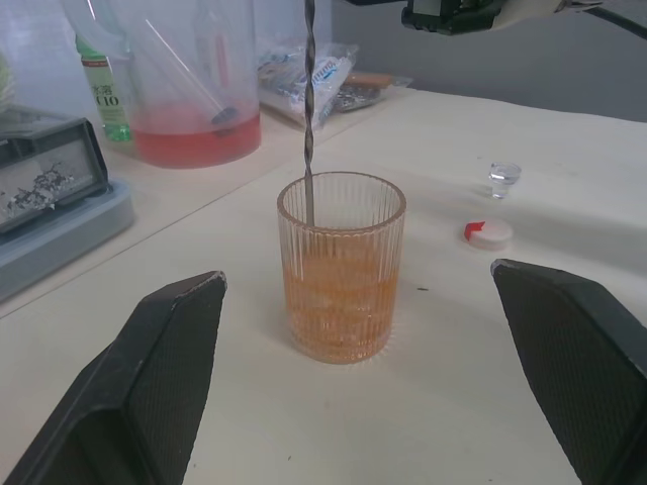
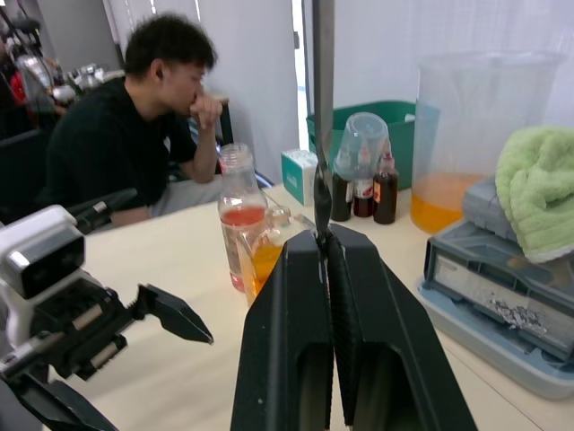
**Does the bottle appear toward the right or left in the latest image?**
Right

